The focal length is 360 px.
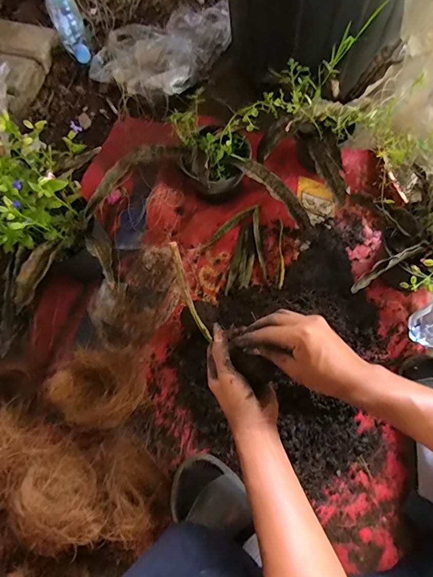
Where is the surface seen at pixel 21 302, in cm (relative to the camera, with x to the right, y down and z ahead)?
(-29.3, 2.2, 56.3)

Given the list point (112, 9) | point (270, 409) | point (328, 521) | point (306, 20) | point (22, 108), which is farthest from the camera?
point (112, 9)

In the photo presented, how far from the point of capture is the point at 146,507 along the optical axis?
1.684 feet

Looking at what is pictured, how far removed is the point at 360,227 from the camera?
28.37 inches

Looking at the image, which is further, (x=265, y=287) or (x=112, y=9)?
(x=112, y=9)

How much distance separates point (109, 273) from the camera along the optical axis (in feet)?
1.804

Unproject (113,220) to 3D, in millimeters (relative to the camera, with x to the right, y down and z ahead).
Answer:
(-211, -138, 762)

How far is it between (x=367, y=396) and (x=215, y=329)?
0.168m

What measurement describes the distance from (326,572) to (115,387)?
401 mm

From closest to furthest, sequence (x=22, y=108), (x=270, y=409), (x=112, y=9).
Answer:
(x=270, y=409) < (x=22, y=108) < (x=112, y=9)

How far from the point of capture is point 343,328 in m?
0.632

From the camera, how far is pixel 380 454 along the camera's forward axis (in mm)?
560

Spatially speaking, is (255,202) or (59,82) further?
(59,82)

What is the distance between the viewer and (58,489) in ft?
1.561

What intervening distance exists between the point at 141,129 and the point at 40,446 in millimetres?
652

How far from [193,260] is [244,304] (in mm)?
138

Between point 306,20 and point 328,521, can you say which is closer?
point 328,521

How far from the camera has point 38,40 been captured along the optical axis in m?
0.901

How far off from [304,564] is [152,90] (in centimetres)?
89.2

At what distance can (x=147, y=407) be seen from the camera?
1.987 feet

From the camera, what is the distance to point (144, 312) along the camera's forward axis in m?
0.672

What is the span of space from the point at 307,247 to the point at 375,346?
0.225 meters

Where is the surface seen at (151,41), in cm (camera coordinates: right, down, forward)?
(-15.4, -59.1, 88.9)
